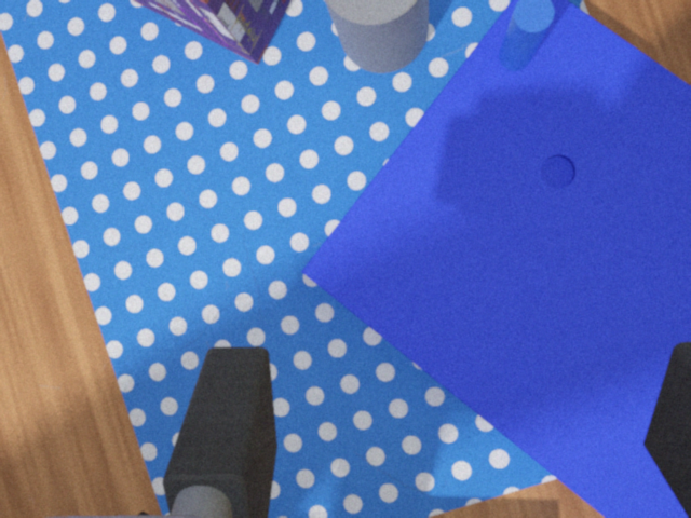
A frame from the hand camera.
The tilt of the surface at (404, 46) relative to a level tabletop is 90 degrees.
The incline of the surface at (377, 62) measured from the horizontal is 90 degrees.
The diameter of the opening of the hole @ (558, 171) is 1.2 centimeters.
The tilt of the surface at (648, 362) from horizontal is 0 degrees.
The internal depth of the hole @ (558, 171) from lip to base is 0.3 centimeters.
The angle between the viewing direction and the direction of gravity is 8 degrees.
